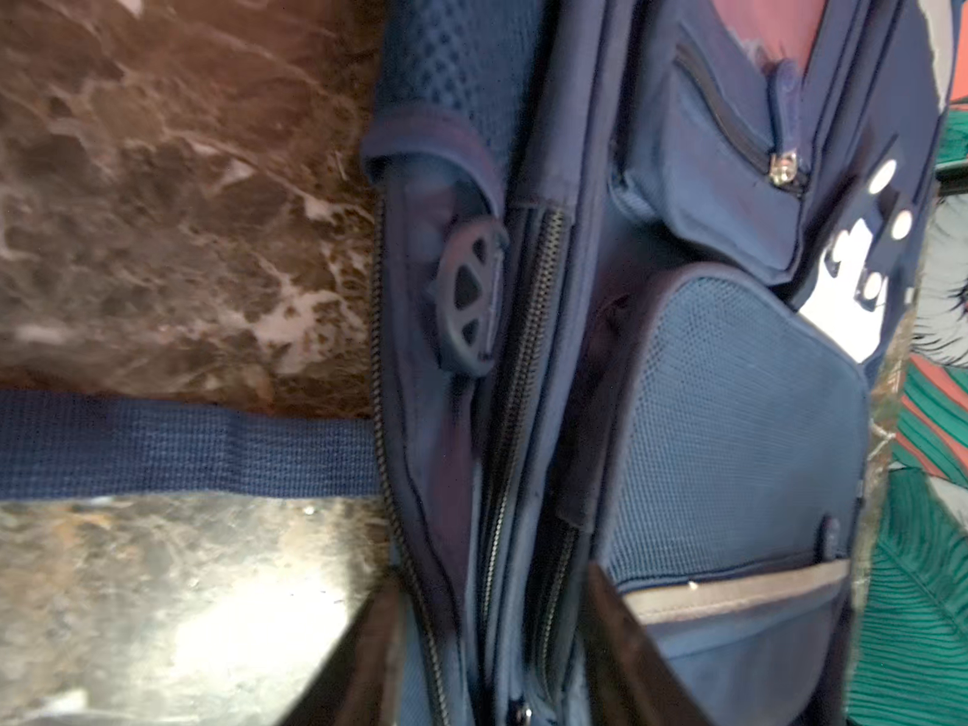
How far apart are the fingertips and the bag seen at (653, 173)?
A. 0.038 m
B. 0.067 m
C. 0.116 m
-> C
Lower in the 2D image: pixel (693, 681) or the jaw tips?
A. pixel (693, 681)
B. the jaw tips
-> A
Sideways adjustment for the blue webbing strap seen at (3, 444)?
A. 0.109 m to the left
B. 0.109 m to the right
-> A
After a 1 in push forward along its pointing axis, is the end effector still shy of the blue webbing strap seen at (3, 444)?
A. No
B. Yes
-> A
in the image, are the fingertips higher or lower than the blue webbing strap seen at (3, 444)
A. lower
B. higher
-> A
